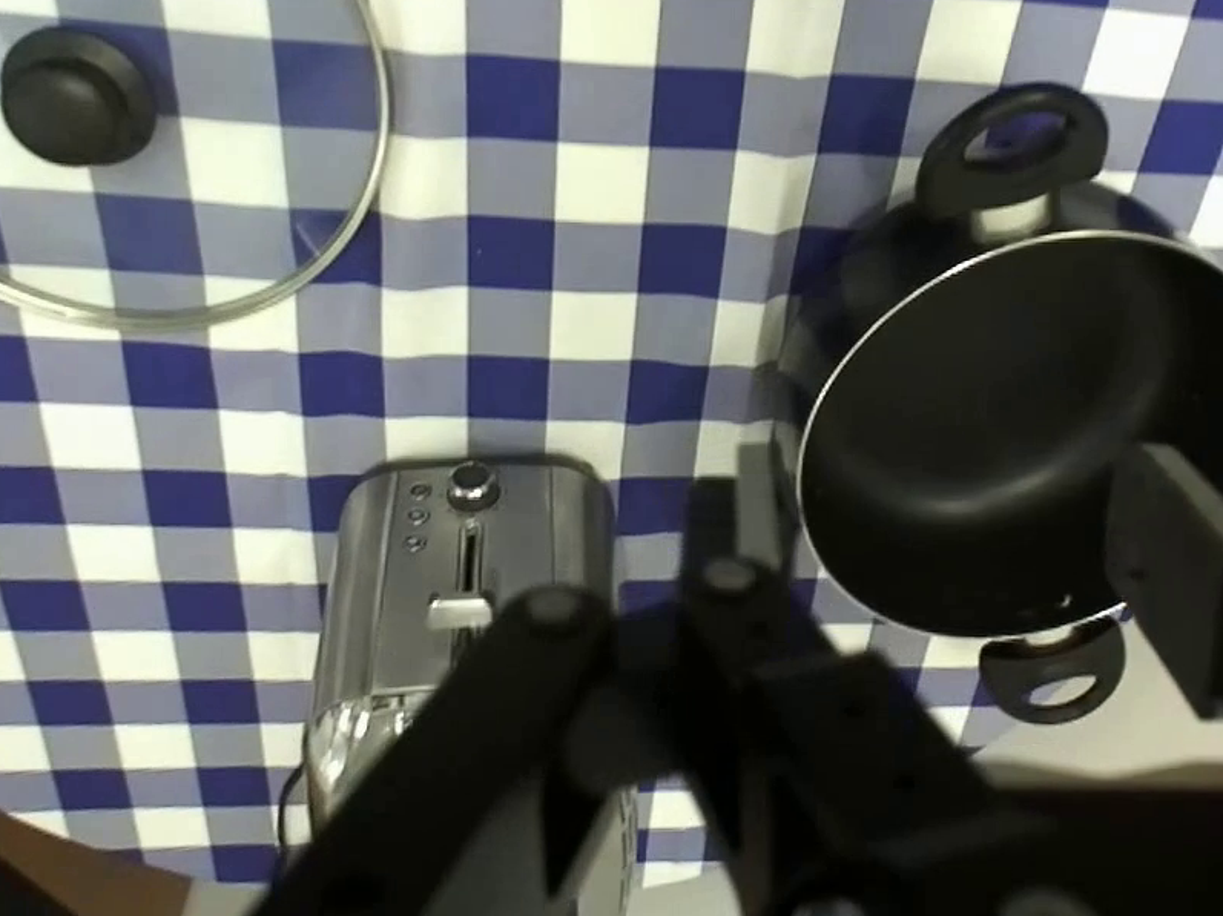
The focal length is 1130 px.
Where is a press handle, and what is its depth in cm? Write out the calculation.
Pixel: (1024, 666)
Edges: (987, 691), (1123, 661)
Size in pixels = √((1123 - 987)² + (691 - 661)²) = 139 px
Real size ≈ 8.7 cm
Depth = focal length × real size / size in pixels = 1130 × 8.7 / 139 = 70.7 cm
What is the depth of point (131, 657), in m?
0.682
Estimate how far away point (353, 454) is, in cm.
61.9
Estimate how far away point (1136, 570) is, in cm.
16.3
